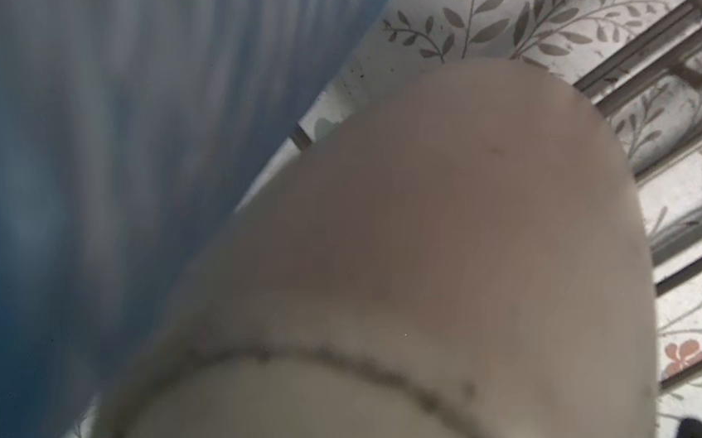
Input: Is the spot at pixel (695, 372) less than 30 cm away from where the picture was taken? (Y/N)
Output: Y
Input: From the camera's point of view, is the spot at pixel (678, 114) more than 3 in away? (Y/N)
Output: Y
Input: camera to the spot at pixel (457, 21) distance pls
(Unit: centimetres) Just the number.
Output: 17.2
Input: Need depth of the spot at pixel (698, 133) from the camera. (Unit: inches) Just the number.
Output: 6.2
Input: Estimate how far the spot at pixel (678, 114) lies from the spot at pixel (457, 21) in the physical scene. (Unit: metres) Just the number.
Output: 0.076
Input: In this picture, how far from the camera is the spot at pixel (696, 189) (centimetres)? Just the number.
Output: 16.4
